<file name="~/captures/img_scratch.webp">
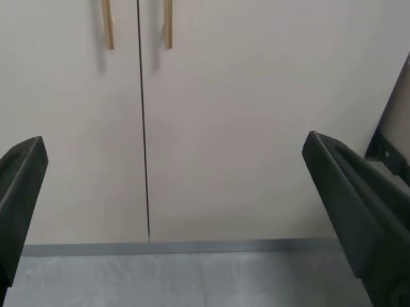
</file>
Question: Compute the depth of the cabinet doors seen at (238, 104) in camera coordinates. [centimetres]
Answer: 60.5 cm.

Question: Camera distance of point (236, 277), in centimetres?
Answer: 88.8 cm.

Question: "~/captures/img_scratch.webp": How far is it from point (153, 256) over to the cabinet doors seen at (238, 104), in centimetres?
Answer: 51.6 cm.

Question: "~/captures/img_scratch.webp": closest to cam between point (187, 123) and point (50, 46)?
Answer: Point (50, 46).

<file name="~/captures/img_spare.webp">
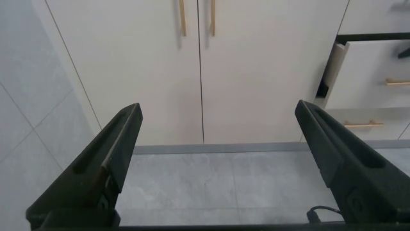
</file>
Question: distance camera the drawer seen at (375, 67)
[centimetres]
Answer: 69.3 cm.

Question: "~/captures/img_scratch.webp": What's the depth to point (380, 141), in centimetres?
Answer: 68.9 cm.

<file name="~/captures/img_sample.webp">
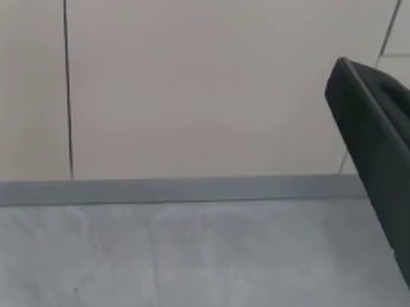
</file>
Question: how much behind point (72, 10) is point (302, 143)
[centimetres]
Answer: 23.3 cm.

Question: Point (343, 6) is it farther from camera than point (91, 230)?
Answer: No.

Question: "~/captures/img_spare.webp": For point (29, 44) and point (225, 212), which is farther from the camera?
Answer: Point (225, 212).

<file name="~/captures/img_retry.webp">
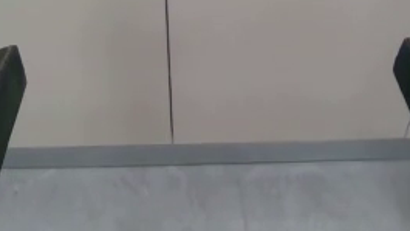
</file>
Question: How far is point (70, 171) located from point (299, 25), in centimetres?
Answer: 55.5 cm.

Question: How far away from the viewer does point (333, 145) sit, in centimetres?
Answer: 102.2 cm.

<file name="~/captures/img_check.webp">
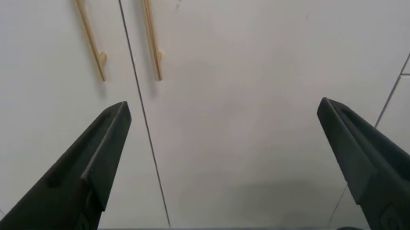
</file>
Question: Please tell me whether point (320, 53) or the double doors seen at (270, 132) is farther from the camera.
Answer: The double doors seen at (270, 132).

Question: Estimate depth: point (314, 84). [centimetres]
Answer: 40.4 cm.

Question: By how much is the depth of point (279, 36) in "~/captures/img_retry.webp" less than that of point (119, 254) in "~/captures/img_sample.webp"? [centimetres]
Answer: 18.3 cm.

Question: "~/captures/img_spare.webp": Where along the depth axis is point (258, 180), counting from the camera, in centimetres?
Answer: 90.3 cm.

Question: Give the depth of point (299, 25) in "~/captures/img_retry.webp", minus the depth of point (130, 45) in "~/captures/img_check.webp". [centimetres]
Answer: 39.7 cm.

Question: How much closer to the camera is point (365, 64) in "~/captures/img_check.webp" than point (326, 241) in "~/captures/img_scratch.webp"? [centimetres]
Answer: 58.6 cm.

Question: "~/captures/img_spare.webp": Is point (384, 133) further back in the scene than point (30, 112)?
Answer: Yes.

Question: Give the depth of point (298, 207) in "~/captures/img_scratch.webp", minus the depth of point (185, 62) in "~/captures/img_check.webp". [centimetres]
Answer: 40.3 cm.

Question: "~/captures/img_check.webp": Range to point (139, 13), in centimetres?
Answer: 33.9 cm.

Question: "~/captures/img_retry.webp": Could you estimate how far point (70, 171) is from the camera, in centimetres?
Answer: 103.2 cm.

